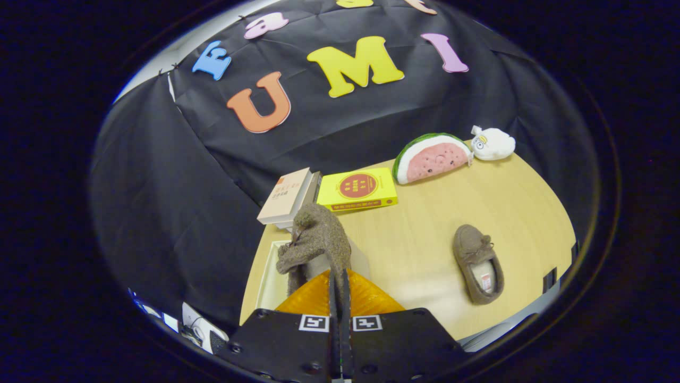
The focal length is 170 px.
> Using the camera axes x forward, y right, z down, what are the x, y, z coordinates of the watermelon plush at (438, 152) in inches?
(19.3, 12.1, -6.3)
> In the camera's frame, with x forward, y right, z down, what is the (x, y, z) position of the fuzzy grey-brown shoe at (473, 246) in inches?
(10.6, 10.7, 5.0)
> Assuming the axes x forward, y right, z down, what is the location of the yellow book in inches relative to the camera?
(22.5, 2.0, -0.7)
